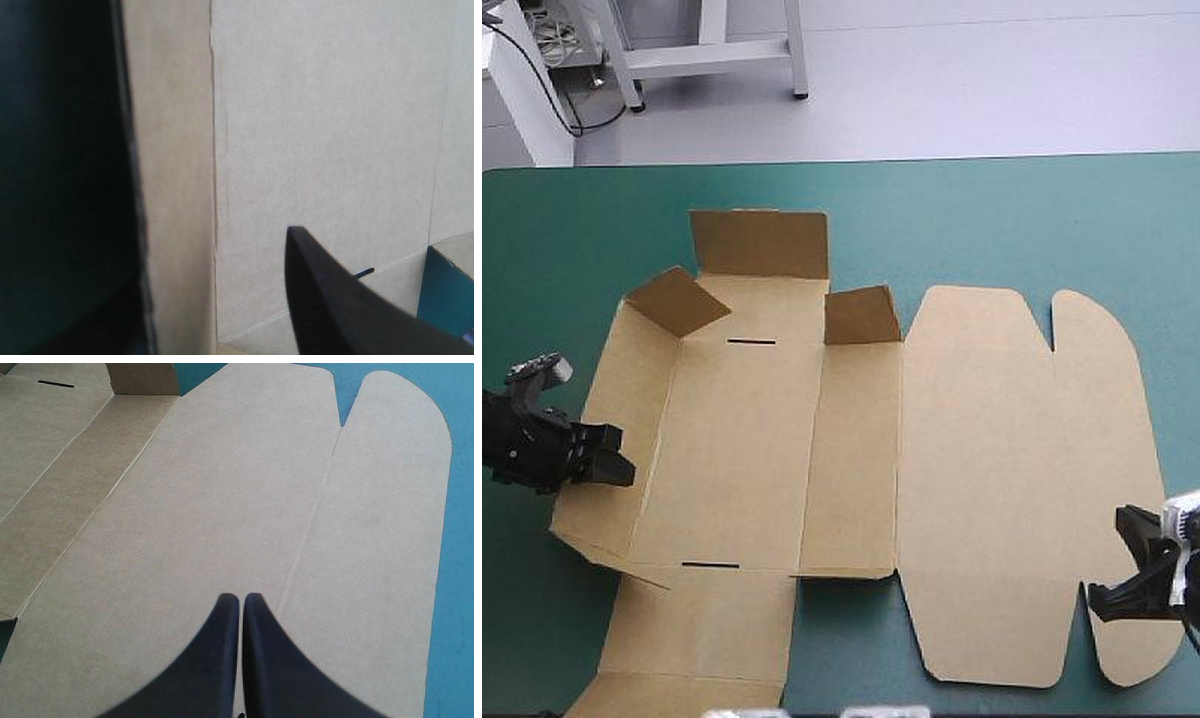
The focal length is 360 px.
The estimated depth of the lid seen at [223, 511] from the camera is 33 cm.
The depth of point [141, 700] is 6 cm.
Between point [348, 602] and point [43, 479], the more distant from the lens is point [43, 479].
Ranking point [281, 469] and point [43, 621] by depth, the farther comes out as point [281, 469].
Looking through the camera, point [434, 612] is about 26 cm away.
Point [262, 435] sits 38 cm from the camera.
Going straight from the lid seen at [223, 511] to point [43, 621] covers 17 cm.
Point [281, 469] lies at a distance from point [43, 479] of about 24 cm.
